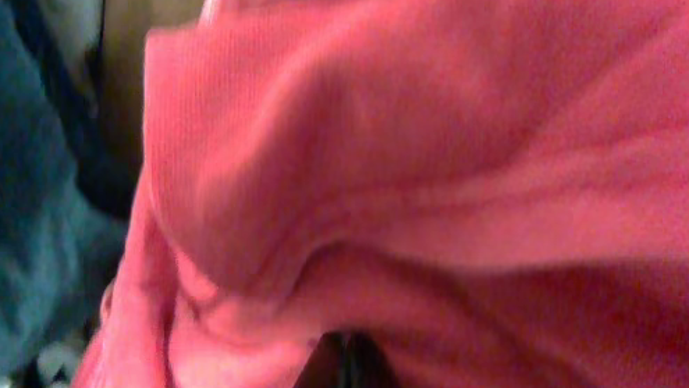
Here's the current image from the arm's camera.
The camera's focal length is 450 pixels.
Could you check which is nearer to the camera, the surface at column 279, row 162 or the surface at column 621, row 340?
surface at column 621, row 340
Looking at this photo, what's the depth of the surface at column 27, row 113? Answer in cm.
16.2
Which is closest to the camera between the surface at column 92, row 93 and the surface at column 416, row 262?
surface at column 416, row 262
